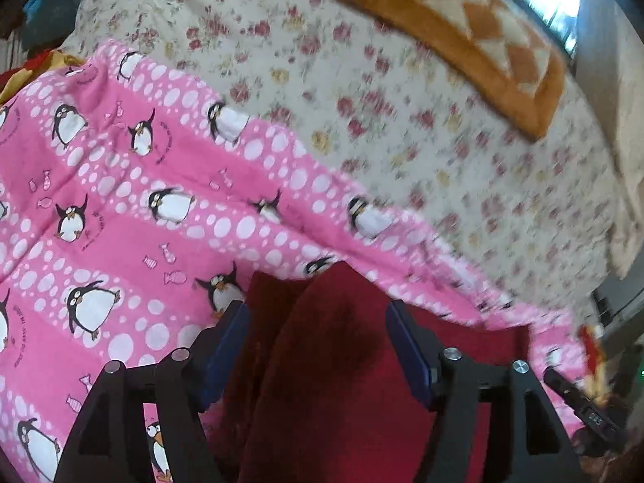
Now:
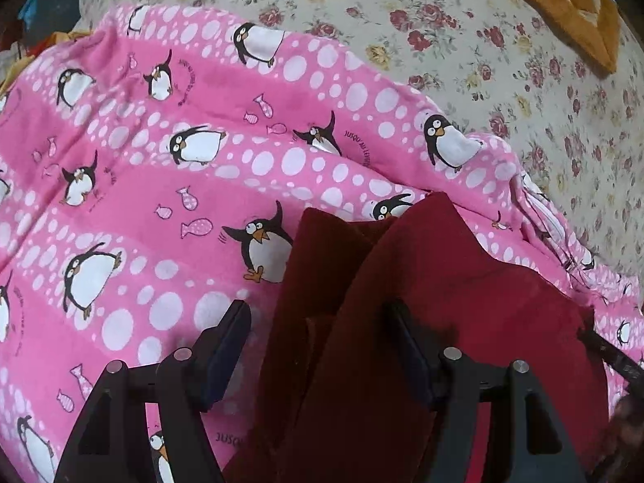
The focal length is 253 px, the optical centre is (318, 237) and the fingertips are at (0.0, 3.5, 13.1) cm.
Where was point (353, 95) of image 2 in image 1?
[295, 178]
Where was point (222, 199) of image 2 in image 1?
[192, 256]
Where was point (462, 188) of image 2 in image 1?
[378, 251]
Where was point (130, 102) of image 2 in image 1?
[116, 152]
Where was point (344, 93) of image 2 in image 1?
[289, 175]
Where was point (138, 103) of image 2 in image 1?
[123, 155]
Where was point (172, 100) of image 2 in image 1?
[151, 157]
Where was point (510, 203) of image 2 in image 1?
[421, 261]
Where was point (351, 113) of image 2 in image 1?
[293, 192]
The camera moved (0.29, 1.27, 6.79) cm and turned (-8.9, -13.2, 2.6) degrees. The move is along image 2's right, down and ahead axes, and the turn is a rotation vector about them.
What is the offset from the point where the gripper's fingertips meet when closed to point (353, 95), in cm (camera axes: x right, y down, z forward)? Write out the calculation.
Match in image 1: (295, 178)
Lens distortion: too large to triangulate
Depth by eye: about 18.3 cm
Right of the camera: about 2.8 cm
Down from the camera: about -11.7 cm
Offset = (right, down, depth) - fingertips = (2.8, -11.7, 18.3) - (0.0, 3.5, 13.1) = (2.8, -15.2, 5.2) cm
Between the fingers? no
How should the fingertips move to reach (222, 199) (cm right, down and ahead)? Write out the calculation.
Match in image 1: (192, 256)
Lens distortion: too large to triangulate
Depth by eye: about 16.5 cm
Right of the camera: about -6.7 cm
Down from the camera: about -2.6 cm
Offset = (right, down, depth) - fingertips = (-6.7, -2.6, 16.5) - (0.0, 3.5, 13.1) = (-6.7, -6.1, 3.4) cm
Between the fingers? no
